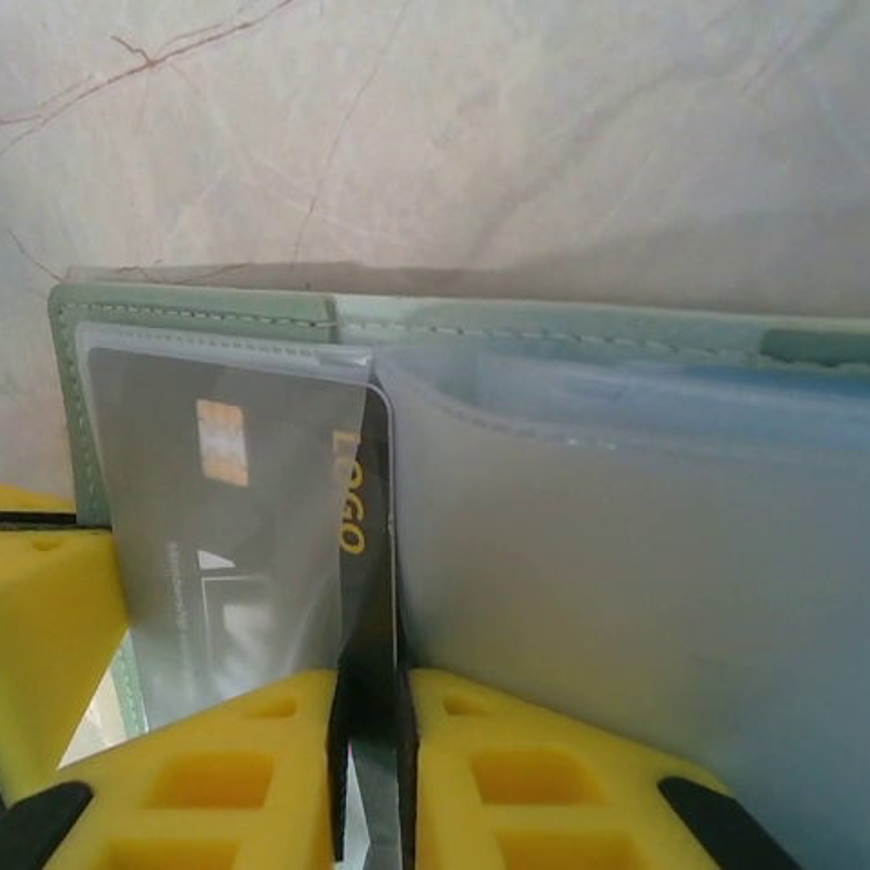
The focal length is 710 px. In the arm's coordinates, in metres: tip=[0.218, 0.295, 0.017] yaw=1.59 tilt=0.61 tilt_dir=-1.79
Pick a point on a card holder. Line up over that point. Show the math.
Card holder: pixel (238, 312)
Going straight down, the gripper lands at: (368, 706)
Offset right in the image ≈ -0.023 m
Offset up in the image ≈ 0.049 m
Image right, in the arm's axes = (cos(yaw), sin(yaw)) = (cos(1.59), sin(1.59)) = (-0.019, 1.000)
Image up, in the arm's axes = (-sin(yaw), cos(yaw)) = (-1.000, -0.019)
Move = offset right × image right + offset up × image up = -0.023 × (-0.019, 1.000) + 0.049 × (-1.000, -0.019) = (-0.049, -0.024) m
Target = tip + move = (0.218, 0.295) + (-0.049, -0.024) = (0.169, 0.271) m
Distance to move = √((-0.049)² + (-0.024)²) = 0.055 m
Lined up before moving (within 0.02 m)? 0.055 ≥ 0.02, so no
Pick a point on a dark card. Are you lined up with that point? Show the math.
Dark card: pixel (269, 544)
Going straight down, the gripper lands at: (368, 706)
Offset right in the image ≈ -0.016 m
Offset up in the image ≈ 0.019 m
Image right, in the arm's axes = (cos(yaw), sin(yaw)) = (cos(1.59), sin(1.59)) = (-0.019, 1.000)
Image up, in the arm's axes = (-sin(yaw), cos(yaw)) = (-1.000, -0.019)
Move = offset right × image right + offset up × image up = -0.016 × (-0.019, 1.000) + 0.019 × (-1.000, -0.019) = (-0.019, -0.016) m
Target = tip + move = (0.218, 0.295) + (-0.019, -0.016) = (0.199, 0.279) m
Distance to move = √((-0.019)² + (-0.016)²) = 0.025 m
Lined up (within 0.02 m)? 0.025 ≥ 0.02, so no
